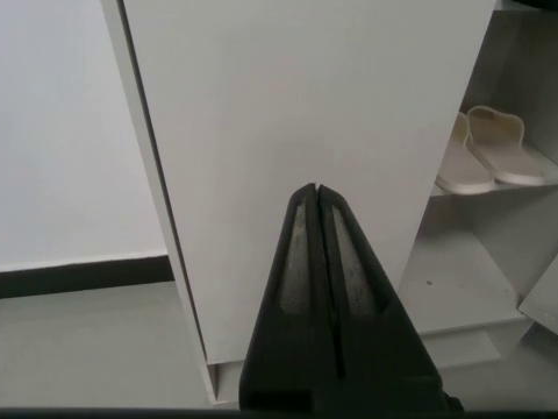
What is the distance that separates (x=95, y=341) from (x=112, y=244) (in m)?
0.173

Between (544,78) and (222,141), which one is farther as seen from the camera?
(544,78)

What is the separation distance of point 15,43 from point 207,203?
14.09 inches

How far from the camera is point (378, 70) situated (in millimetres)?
296

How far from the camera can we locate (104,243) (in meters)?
0.703

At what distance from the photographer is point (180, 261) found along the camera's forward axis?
0.377 meters

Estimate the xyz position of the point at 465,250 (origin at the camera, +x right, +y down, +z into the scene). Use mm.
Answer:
(336, 74, 673)

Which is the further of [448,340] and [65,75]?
[448,340]

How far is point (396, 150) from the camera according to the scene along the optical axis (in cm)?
34.6

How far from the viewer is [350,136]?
329 millimetres

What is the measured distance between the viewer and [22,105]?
1.732 feet

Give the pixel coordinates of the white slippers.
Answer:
[491, 146]

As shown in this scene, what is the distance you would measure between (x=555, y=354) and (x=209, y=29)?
80.8 cm

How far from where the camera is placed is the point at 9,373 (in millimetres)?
636

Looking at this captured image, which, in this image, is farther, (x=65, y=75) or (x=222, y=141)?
(x=65, y=75)

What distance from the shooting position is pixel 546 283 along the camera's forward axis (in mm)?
538

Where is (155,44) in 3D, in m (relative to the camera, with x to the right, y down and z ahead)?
(-0.082, -0.110, 0.255)

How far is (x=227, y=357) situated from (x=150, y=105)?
0.363m
